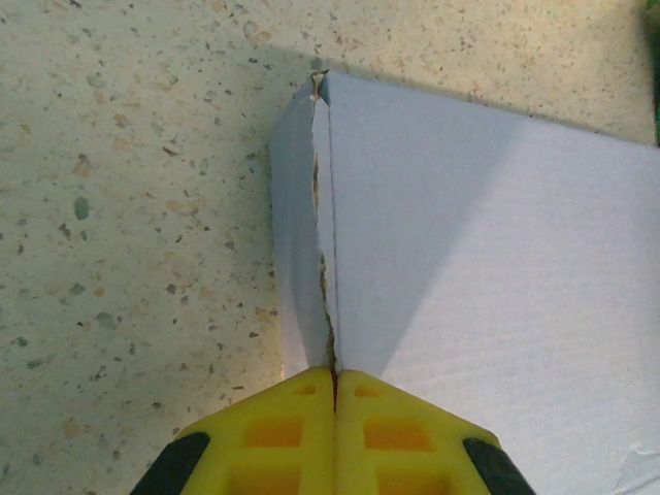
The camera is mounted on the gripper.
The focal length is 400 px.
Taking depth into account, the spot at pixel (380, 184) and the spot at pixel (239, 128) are 4.8 cm apart.
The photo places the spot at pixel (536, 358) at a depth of 12.5 cm.
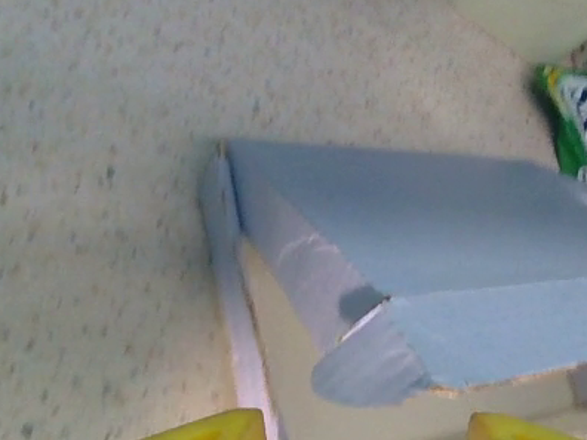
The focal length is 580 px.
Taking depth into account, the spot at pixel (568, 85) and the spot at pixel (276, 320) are 31.3 cm apart.
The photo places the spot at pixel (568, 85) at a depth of 42.2 cm.
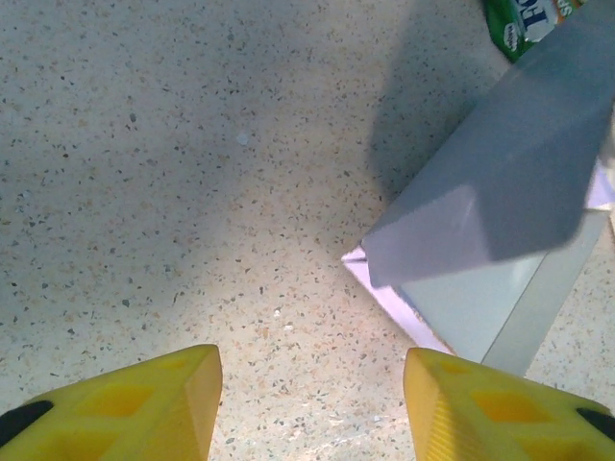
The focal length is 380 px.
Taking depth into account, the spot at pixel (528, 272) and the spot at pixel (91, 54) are 33.6 cm apart.
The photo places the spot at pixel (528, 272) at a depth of 29.0 cm.
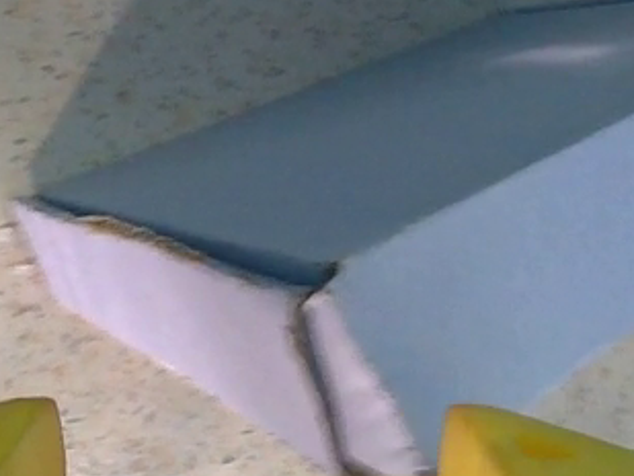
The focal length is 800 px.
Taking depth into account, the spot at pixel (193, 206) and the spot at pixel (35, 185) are 7.5 cm apart.
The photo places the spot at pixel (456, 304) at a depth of 12.3 cm.
